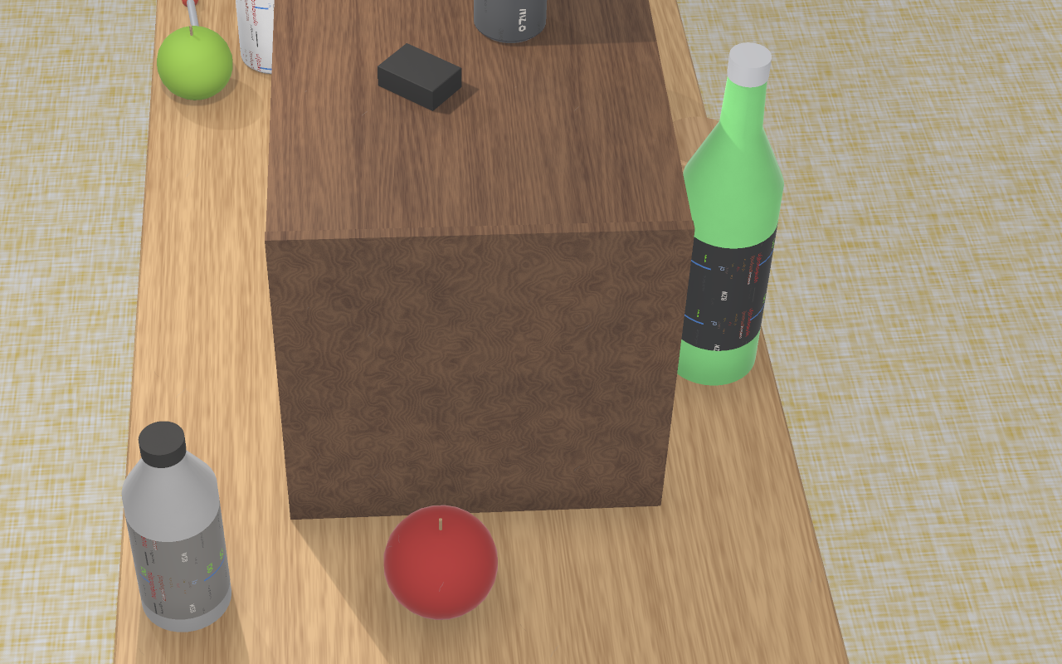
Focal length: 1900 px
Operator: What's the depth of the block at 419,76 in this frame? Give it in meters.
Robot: 1.32
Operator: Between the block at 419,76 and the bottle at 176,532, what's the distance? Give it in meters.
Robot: 0.35
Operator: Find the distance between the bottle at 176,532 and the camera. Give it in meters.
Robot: 1.27
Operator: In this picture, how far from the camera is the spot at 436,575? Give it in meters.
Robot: 1.31
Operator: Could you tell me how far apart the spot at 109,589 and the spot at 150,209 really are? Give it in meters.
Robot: 0.71
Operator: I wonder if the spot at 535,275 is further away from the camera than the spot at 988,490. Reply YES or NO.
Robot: NO.
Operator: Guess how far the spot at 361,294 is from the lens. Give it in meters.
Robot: 1.26
